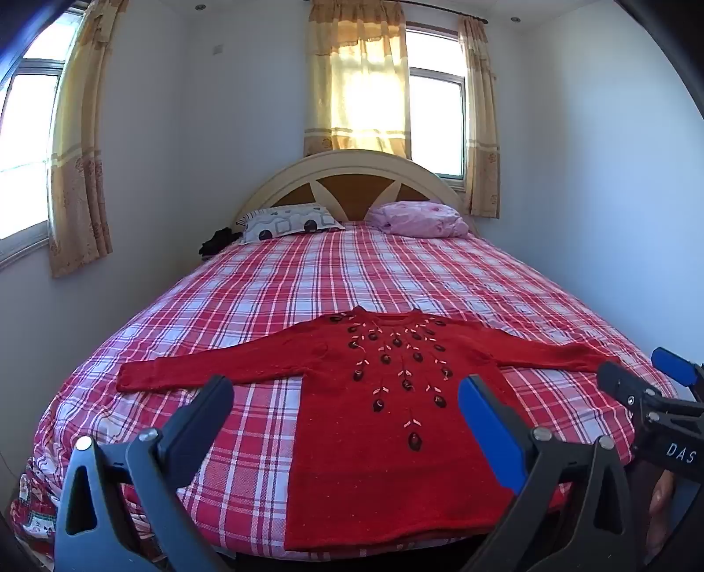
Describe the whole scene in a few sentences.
A red long-sleeved sweater with dark decorations is spread out on a bed with a red and white plaid cover. The bed has a rounded headboard, with a pillow and a folded pink item near it. Gripper jaws show in the foreground, and sunlight comes through windows with yellowish curtains.

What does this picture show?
It shows a bedroom where a garment has been laid flat on a large bed, with gripper jaws in the foreground.

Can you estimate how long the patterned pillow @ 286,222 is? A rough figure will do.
About 0.52 meters

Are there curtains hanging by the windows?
Yes, there are.

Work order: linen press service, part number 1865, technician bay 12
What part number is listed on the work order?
1865

